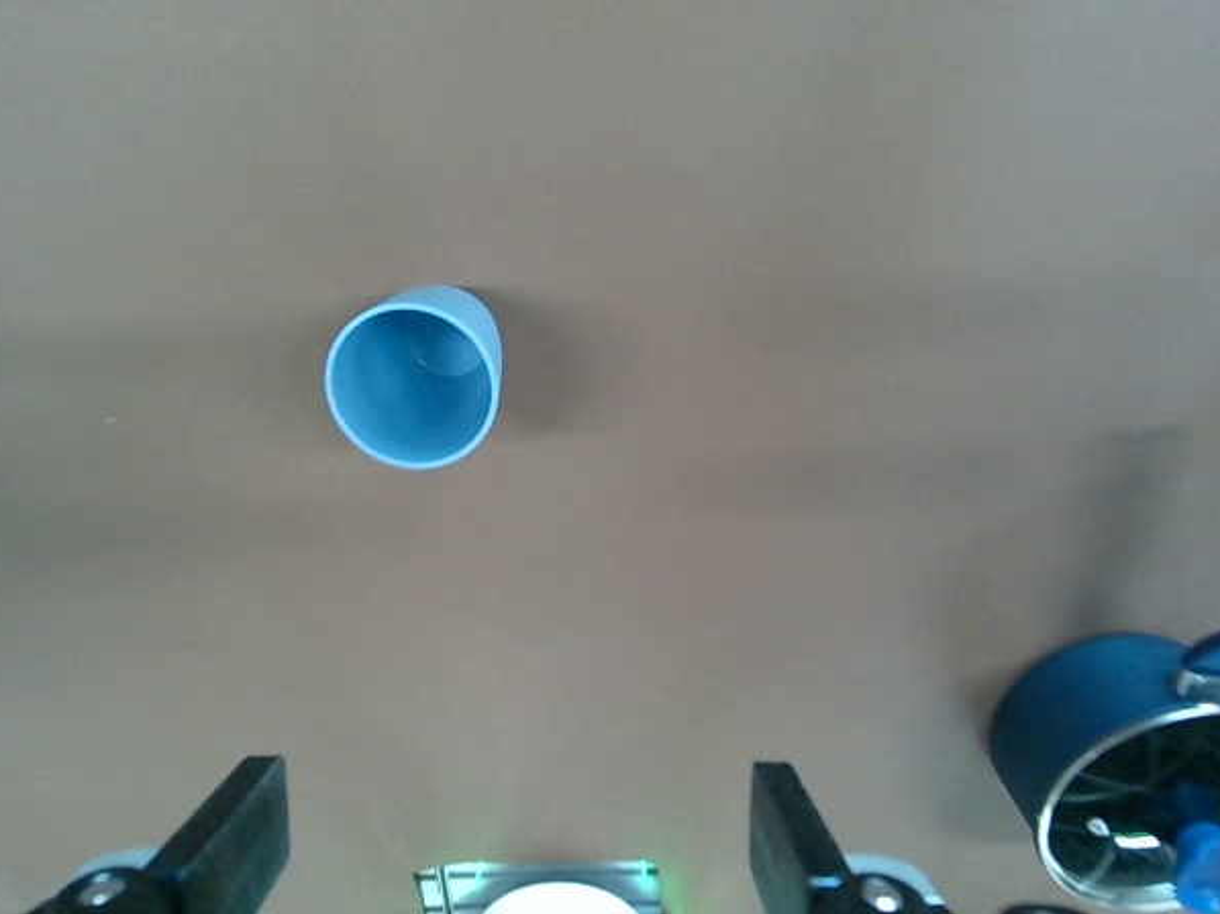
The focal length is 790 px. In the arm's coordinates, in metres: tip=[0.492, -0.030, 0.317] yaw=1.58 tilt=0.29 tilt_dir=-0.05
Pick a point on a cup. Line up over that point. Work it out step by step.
Cup: at (413, 372)
Spot straight below the gripper: (563, 378)
Error right in the picture ≈ -0.084 m
Error up in the picture ≈ 0.009 m
Picture right, in the arm's axes = (cos(yaw), sin(yaw)) = (cos(1.58), sin(1.58)) = (-0.009, 1.000)
Picture up, in the arm's axes = (-sin(yaw), cos(yaw)) = (-1.000, -0.009)
Move = error right · picture right + error up · picture up = -0.084 · (-0.009, 1.000) + 0.009 · (-1.000, -0.009) = (-0.008, -0.084) m
Goal = tip + move = (0.492, -0.030) + (-0.008, -0.084) = (0.484, -0.114) m
Length of the move = √((-0.008)² + (-0.084)²) = 0.084 m
Lined up to begin with (within 0.02 m)? 0.084 ≥ 0.02, so no
